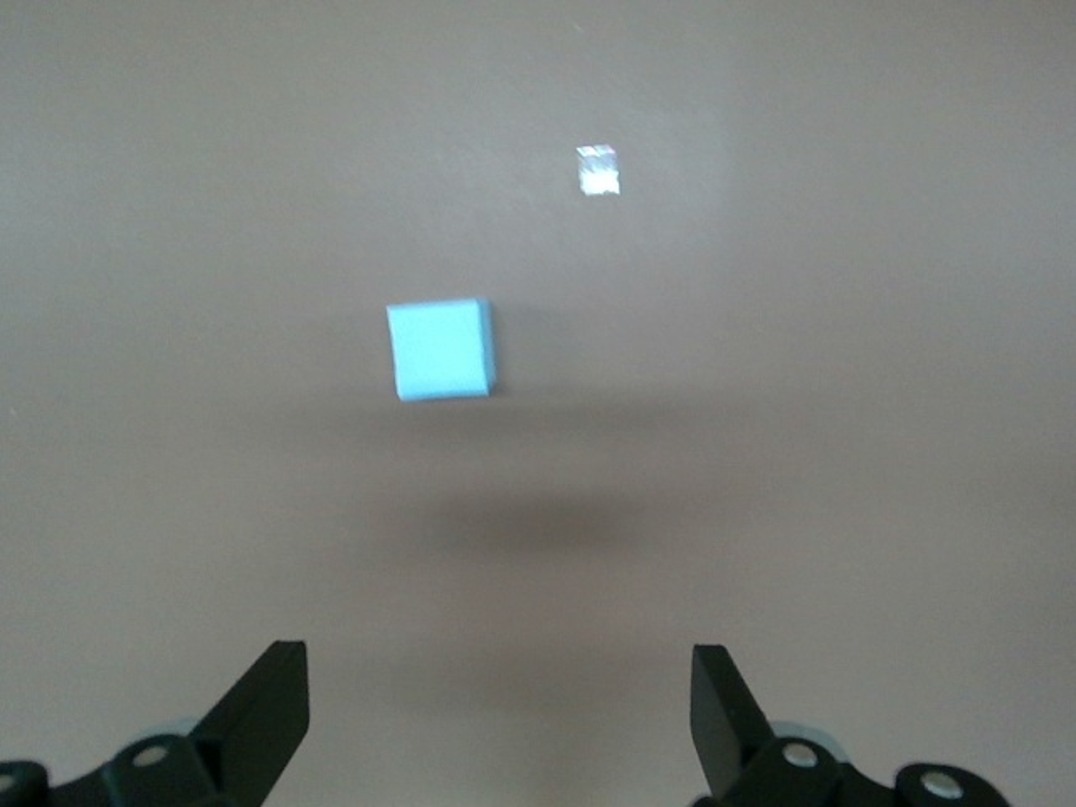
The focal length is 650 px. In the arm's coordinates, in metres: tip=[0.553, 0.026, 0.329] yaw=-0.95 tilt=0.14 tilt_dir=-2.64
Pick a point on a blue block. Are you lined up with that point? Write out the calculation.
Blue block: at (443, 337)
Spot straight below the gripper: (536, 392)
Gap right in the picture ≈ -0.060 m
Gap up in the picture ≈ 0.049 m
Picture right, in the arm's axes = (cos(yaw), sin(yaw)) = (cos(-0.95), sin(-0.95)) = (0.582, -0.813)
Picture up, in the arm's axes = (-sin(yaw), cos(yaw)) = (0.813, 0.582)
Move = gap right * picture right + gap up * picture up = -0.060 * (0.582, -0.813) + 0.049 * (0.813, 0.582) = (0.005, 0.077) m
Target = tip + move = (0.553, 0.026) + (0.005, 0.077) = (0.558, 0.103) m
Distance to move = sqrt(0.005^2 + 0.077^2) = 0.077 m
Lined up (within 0.02 m)? 0.077 >= 0.02, so no
